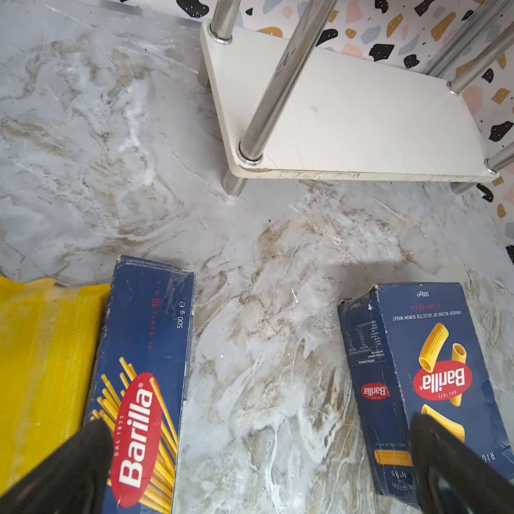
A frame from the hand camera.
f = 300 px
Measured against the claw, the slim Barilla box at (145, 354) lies left.
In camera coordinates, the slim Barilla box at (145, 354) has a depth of 10 in.
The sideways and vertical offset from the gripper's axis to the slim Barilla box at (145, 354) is 4 in left and 3 in down.
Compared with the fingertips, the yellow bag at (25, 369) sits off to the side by 7 in left.
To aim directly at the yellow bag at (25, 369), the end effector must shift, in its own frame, down.
